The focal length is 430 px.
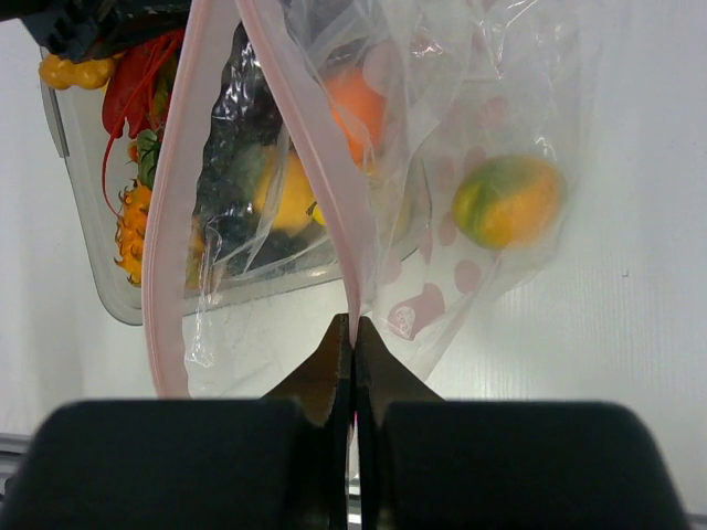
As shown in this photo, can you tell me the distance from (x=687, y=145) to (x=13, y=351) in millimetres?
746

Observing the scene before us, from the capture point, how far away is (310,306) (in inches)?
16.07

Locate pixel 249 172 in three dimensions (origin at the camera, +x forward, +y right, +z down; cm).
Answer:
(35.5, -8.9, -8.0)

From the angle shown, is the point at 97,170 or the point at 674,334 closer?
the point at 674,334

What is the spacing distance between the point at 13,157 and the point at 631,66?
66.2cm

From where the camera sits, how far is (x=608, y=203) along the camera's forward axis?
35.1 cm

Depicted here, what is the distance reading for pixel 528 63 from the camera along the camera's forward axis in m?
0.362

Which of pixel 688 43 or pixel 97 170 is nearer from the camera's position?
pixel 688 43

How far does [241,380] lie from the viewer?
416mm

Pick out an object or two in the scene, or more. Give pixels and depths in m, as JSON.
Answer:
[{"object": "yellow-green mango", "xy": [508, 201], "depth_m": 0.369}]

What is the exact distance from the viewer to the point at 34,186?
514 mm

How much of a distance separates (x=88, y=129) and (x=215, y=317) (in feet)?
0.682

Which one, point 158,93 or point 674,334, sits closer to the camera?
point 674,334

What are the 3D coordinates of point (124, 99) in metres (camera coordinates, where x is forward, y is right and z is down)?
(0.375, -0.205, -0.149)

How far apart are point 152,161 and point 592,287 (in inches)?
14.51

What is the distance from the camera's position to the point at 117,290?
387mm

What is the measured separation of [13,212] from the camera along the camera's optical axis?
0.525 metres

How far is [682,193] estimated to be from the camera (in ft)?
1.105
